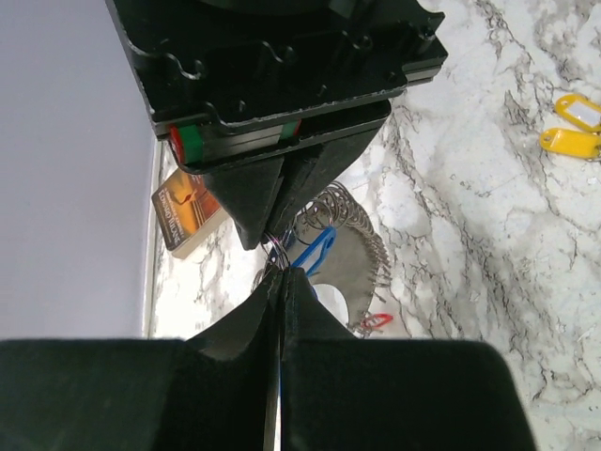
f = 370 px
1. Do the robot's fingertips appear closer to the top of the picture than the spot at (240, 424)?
yes
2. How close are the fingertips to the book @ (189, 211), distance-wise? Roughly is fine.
16 inches
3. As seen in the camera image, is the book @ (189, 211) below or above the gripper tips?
above
